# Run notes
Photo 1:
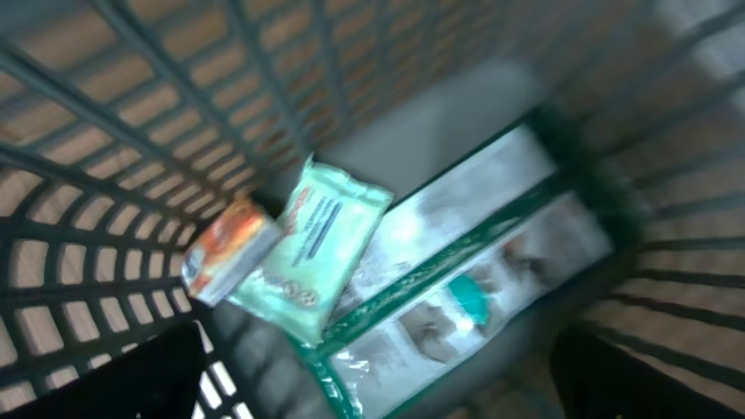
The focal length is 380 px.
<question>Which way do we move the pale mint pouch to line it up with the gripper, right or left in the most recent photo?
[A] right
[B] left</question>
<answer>A</answer>
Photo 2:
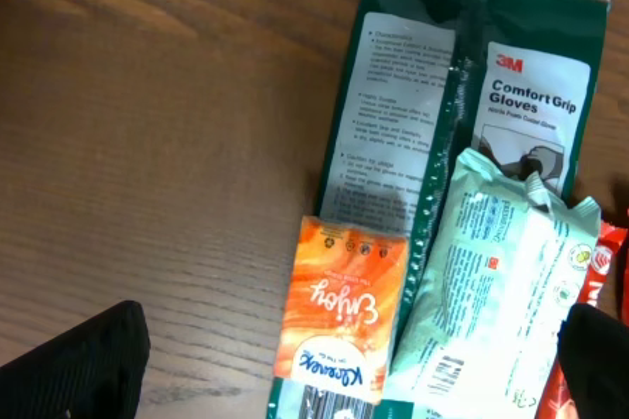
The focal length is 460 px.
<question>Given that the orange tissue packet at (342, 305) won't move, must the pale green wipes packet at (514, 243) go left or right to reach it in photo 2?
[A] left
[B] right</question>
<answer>A</answer>
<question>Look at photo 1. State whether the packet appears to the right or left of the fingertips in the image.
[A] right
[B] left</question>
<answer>B</answer>
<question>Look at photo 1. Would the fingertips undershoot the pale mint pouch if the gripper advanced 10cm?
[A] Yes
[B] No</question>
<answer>A</answer>
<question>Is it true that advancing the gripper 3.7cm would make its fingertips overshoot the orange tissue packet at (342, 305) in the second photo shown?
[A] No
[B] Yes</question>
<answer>A</answer>
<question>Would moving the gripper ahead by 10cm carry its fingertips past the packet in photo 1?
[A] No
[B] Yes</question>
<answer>A</answer>
